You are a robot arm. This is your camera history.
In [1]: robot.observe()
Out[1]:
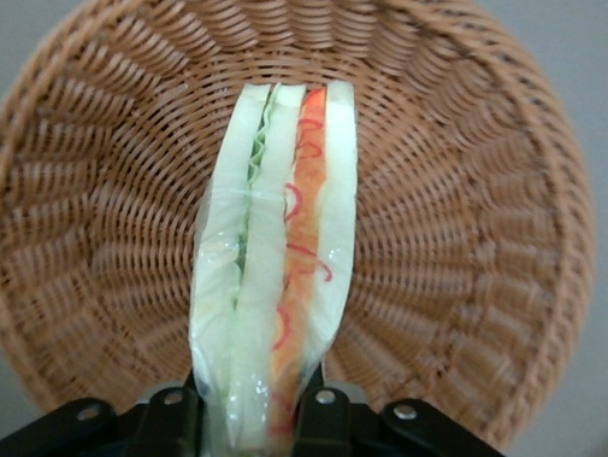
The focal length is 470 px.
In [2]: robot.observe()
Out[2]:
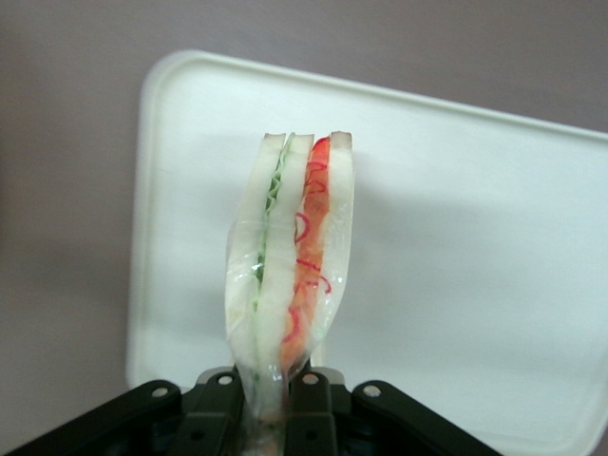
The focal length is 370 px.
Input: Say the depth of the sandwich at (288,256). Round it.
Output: 14 centimetres
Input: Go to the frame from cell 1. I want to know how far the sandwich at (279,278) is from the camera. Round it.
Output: 14 centimetres
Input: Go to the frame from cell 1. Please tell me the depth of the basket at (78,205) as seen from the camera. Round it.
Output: 25 centimetres
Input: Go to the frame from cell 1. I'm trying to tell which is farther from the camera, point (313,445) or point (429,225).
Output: Point (429,225)
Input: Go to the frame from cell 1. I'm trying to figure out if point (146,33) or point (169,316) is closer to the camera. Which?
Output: Point (146,33)
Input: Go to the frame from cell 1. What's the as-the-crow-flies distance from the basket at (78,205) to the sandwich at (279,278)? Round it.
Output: 16 centimetres
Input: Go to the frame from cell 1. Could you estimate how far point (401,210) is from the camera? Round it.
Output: 25 centimetres
